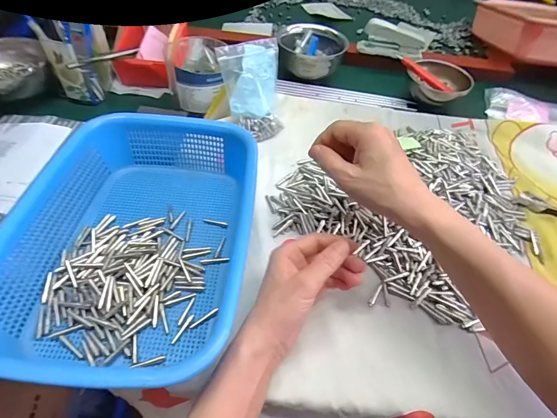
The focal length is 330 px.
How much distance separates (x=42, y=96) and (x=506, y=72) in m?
0.81

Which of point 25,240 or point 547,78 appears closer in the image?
point 25,240

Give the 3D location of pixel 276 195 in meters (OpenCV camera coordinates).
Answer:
(-0.003, -0.017, 0.422)

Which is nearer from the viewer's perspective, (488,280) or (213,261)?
(488,280)

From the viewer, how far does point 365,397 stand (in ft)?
0.93

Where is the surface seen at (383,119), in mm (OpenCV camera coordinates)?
(170, -145, 536)

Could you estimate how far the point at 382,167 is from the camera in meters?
0.26

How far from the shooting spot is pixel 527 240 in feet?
1.30

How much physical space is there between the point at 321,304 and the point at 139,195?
0.815 ft

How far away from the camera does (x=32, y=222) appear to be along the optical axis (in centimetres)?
30.8

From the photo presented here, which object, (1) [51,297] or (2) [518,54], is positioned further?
(2) [518,54]

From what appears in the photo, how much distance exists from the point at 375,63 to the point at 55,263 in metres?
0.61

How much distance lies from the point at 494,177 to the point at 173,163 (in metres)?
0.44

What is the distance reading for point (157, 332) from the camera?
299mm

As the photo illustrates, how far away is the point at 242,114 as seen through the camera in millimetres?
467

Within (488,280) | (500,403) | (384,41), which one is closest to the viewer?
(488,280)

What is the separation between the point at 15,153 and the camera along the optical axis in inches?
15.81

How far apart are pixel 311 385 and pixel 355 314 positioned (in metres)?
0.08

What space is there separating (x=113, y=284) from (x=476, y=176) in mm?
458

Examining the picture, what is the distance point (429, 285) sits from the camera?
347mm

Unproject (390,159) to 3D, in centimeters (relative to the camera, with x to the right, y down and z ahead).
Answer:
(8.8, -3.9, 26.3)

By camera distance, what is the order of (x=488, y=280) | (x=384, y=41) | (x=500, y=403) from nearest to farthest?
(x=488, y=280) → (x=500, y=403) → (x=384, y=41)

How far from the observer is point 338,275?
0.31 m
